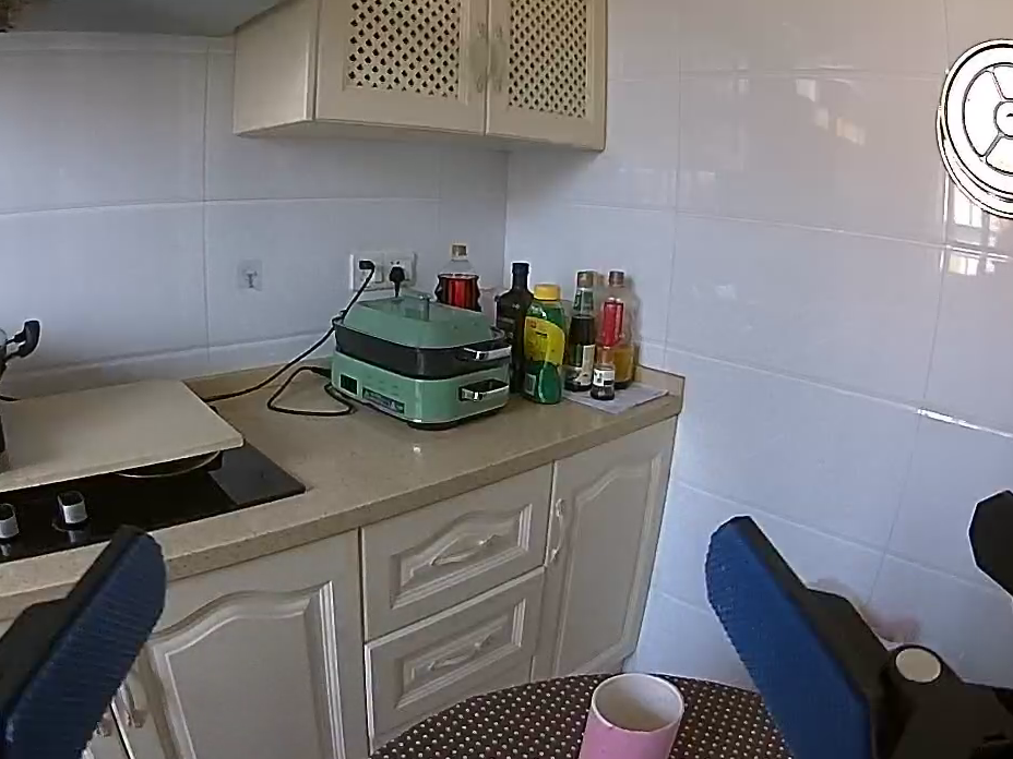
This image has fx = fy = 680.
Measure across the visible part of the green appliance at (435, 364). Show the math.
Physical size ≈ 35.0 cm
Opposite edges: (335, 332), (508, 389)
Apparent size = √((508 - 335)² + (389 - 332)²) = 182 px
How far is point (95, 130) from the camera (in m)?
1.081
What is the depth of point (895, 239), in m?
0.988
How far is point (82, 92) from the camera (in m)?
1.049
